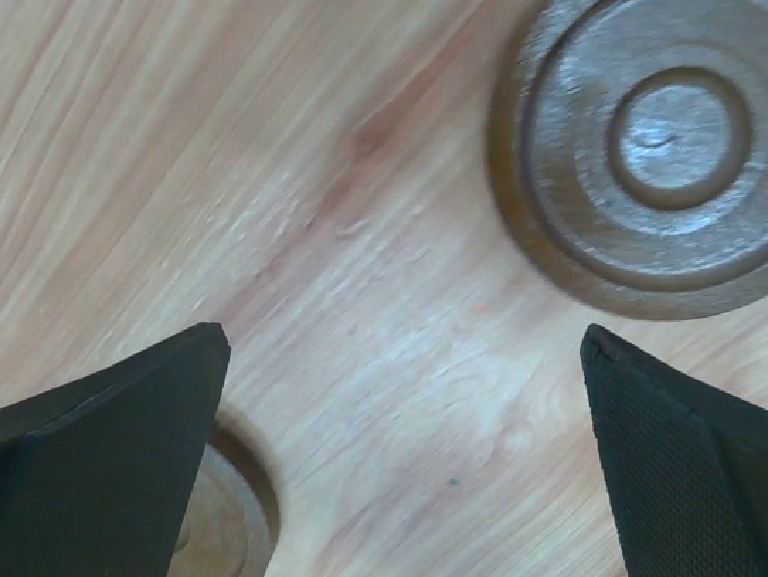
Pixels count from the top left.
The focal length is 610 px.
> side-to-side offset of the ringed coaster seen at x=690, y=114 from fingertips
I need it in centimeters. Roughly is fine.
It comes to 8 centimeters to the right.
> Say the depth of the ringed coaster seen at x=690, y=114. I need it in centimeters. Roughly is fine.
It's roughly 17 centimeters from the lens.
